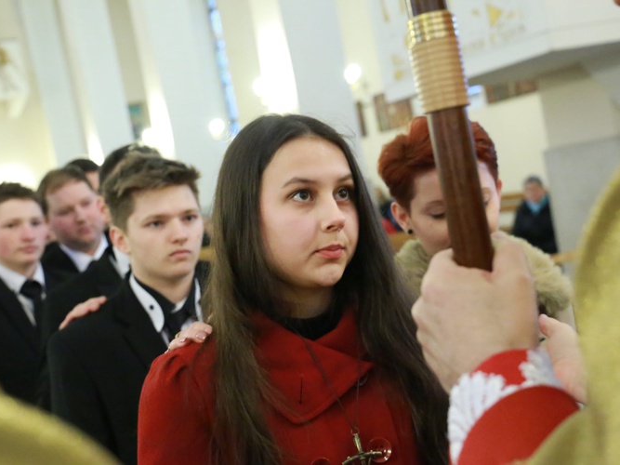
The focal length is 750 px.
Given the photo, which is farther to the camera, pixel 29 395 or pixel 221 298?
pixel 29 395

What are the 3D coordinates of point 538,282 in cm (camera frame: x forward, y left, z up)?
(215, -66, -14)

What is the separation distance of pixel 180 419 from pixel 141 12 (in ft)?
32.3

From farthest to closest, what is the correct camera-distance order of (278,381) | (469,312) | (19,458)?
(278,381) → (469,312) → (19,458)

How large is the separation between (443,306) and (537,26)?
16.6ft

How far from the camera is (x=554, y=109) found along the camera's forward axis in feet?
25.0

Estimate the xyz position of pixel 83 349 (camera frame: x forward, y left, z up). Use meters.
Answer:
(2.91, 0.89, -0.46)

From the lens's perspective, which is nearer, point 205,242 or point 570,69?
point 205,242

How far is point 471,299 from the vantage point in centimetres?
101

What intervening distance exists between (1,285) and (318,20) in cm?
387

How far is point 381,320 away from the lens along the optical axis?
1.90m

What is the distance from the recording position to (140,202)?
320 centimetres

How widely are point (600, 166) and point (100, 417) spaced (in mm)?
5772

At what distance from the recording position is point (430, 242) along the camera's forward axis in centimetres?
230

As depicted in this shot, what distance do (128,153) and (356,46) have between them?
44.4 ft

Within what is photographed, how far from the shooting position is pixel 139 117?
2036cm

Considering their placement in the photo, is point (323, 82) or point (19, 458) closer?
point (19, 458)

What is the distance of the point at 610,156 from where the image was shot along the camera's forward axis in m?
7.12

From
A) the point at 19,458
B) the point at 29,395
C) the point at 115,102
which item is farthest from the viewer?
the point at 115,102

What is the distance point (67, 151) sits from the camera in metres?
16.6

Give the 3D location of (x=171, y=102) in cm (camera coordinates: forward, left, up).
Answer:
(1063, 198, 185)

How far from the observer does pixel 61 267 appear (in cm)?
513

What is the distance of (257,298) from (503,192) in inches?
494
